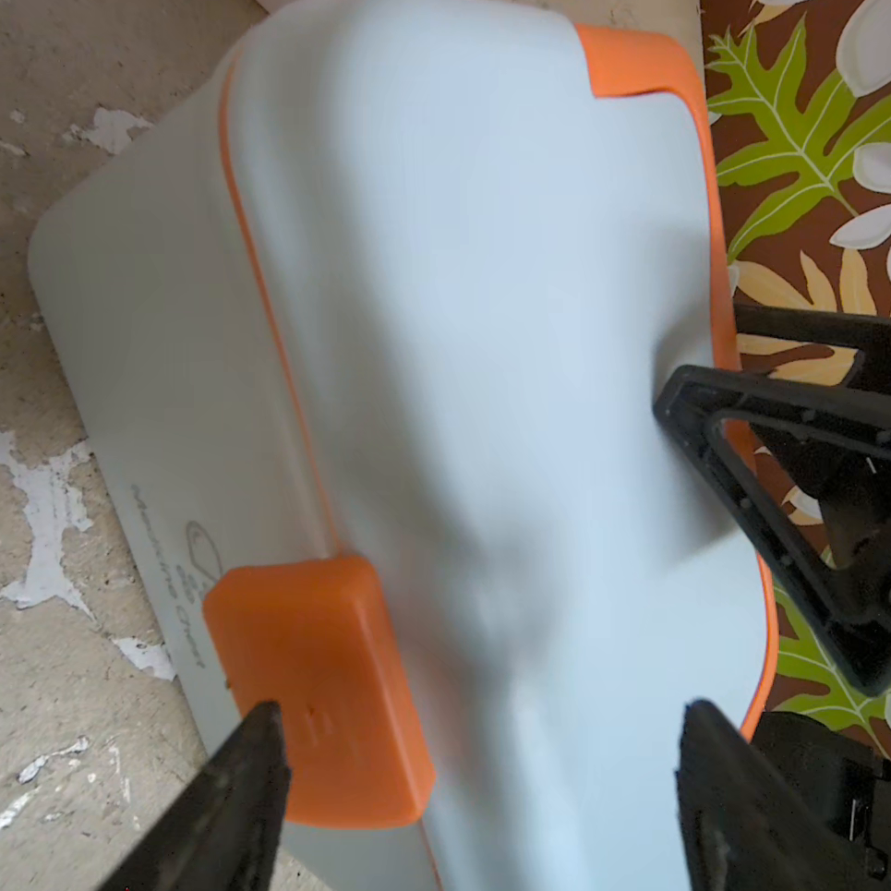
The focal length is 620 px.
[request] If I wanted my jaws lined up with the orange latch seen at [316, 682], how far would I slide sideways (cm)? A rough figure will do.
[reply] 3 left
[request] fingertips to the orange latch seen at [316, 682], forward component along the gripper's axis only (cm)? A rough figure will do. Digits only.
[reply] 2
